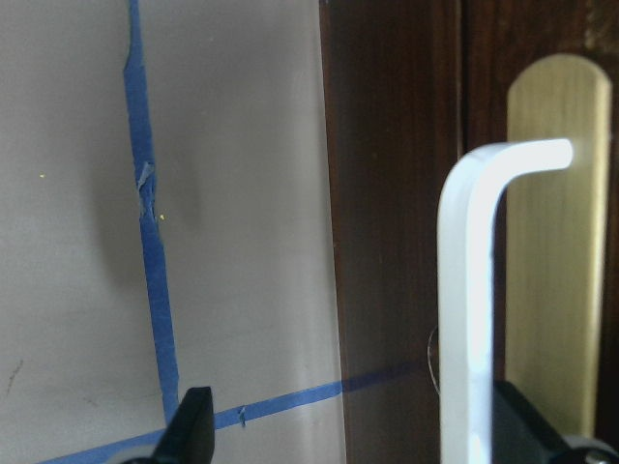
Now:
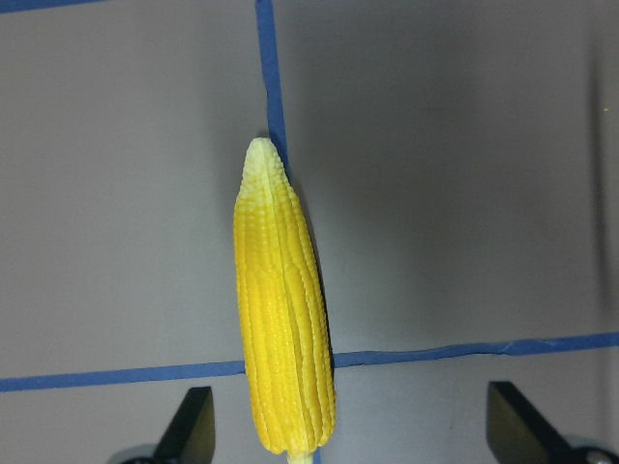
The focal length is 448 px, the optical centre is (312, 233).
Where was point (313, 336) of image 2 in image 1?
out of view
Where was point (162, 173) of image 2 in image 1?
out of view
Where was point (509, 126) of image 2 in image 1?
out of view
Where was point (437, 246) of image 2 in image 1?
out of view
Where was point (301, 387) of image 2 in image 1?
out of view
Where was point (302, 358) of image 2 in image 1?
out of view
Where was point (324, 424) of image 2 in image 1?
out of view
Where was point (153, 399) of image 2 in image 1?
out of view
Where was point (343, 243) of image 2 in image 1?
out of view
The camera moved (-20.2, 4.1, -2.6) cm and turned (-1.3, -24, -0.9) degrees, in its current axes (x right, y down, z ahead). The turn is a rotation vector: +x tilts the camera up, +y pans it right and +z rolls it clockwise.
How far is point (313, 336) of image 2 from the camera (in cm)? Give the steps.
Same point in image 1: out of view, so can't triangulate
Depth ~ 25.6 cm
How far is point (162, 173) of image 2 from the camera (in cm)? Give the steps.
Same point in image 1: out of view, so can't triangulate
Depth ~ 28.0 cm
